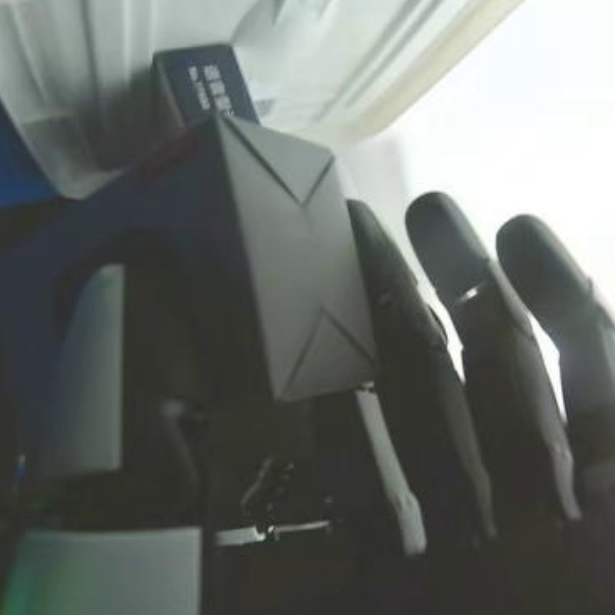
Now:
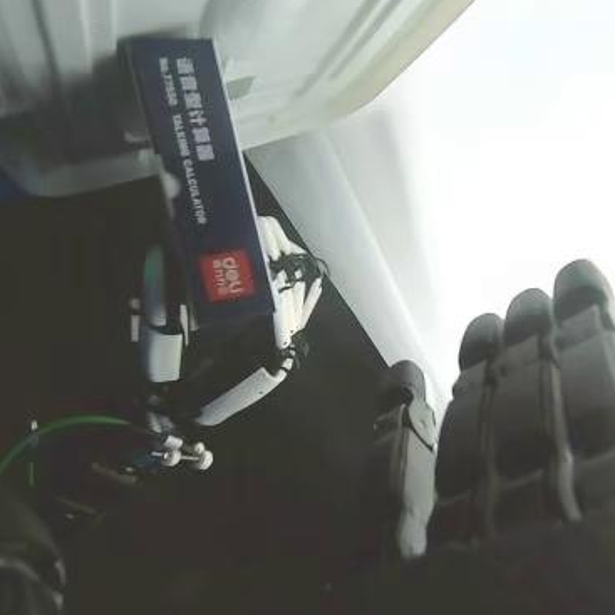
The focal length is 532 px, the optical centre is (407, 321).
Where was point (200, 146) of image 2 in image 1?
moved
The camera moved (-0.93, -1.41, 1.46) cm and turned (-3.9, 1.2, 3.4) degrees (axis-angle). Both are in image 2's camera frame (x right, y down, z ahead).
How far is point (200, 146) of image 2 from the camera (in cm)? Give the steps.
Same point in image 1: it moved, so can't triangulate
Estimated depth ≈ 22.9 cm
